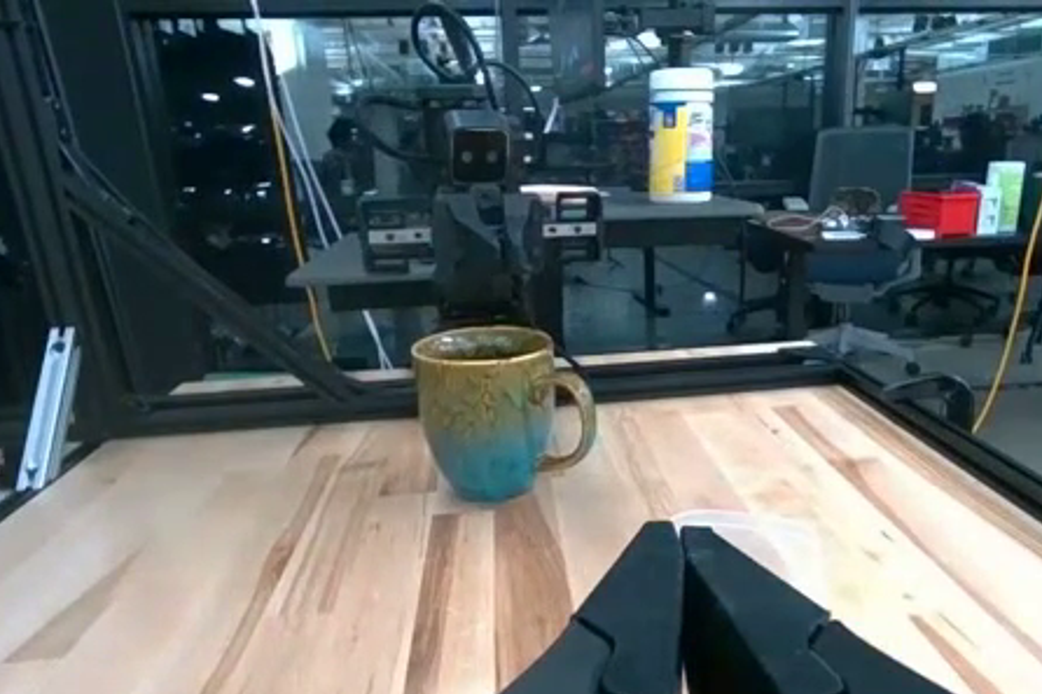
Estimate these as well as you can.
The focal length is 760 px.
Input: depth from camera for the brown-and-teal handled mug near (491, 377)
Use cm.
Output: around 50.4 cm
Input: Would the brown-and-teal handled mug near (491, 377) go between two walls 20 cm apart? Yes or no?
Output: yes
